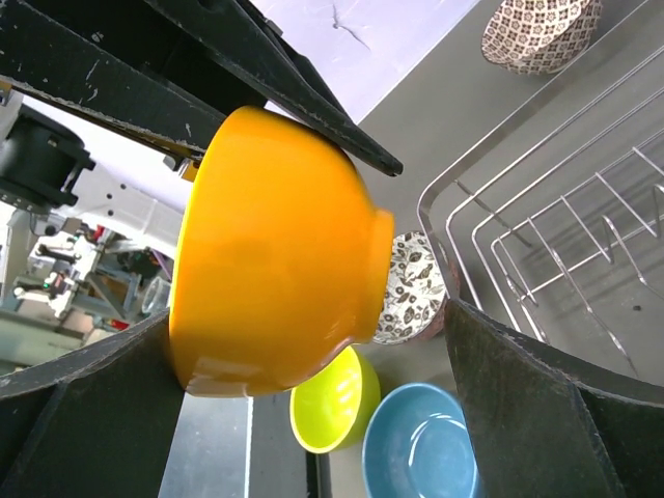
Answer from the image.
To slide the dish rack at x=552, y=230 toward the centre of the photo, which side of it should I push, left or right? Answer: right
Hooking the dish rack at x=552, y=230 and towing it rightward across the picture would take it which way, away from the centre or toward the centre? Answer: away from the centre
